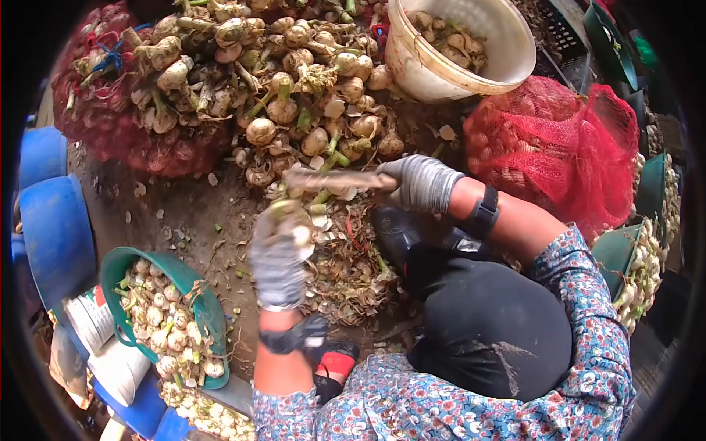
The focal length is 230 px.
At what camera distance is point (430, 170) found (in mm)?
285

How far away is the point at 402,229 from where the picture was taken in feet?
1.654

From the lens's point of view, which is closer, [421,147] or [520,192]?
[520,192]

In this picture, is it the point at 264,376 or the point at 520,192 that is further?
the point at 520,192

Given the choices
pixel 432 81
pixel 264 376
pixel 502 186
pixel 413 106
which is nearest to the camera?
pixel 264 376

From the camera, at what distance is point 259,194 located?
507 millimetres

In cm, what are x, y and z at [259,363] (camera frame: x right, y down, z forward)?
(-13.4, 19.7, 25.5)

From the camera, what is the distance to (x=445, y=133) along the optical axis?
482mm

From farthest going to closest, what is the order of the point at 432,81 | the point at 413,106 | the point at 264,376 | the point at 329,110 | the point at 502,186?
1. the point at 413,106
2. the point at 329,110
3. the point at 502,186
4. the point at 432,81
5. the point at 264,376

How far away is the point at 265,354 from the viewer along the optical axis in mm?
254

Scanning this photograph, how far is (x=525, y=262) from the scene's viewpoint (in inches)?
9.70

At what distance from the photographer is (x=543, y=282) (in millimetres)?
219

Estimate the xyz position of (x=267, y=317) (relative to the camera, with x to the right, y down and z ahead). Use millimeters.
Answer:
(-114, 121, 264)

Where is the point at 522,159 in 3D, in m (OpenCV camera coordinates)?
(0.296, -0.116, 0.305)

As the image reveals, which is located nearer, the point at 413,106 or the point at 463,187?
the point at 463,187

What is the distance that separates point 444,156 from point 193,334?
0.752 metres

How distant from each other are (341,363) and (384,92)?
0.707 m

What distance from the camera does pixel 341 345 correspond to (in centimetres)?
60.2

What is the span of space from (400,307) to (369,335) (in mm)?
144

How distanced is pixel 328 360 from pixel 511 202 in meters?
0.558

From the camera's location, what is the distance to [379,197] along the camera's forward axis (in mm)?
342

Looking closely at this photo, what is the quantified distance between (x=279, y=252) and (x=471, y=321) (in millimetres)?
226

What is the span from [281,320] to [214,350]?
31.9cm
